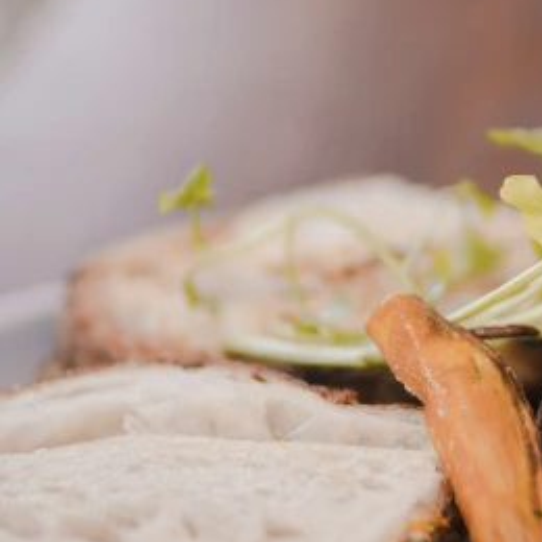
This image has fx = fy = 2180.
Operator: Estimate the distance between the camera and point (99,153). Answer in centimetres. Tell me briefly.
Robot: Point (99,153) sits about 55.0 centimeters away.
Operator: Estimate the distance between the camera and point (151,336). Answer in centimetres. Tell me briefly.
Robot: Point (151,336) sits about 40.1 centimeters away.
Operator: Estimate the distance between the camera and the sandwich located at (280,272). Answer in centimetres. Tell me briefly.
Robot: The sandwich located at (280,272) sits about 41.8 centimeters away.
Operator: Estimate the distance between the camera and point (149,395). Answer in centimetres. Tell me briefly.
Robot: Point (149,395) sits about 36.0 centimeters away.
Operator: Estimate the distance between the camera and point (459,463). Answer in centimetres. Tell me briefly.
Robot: Point (459,463) sits about 32.5 centimeters away.
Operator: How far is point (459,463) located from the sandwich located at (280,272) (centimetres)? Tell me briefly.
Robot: My estimate is 10.4 centimeters.
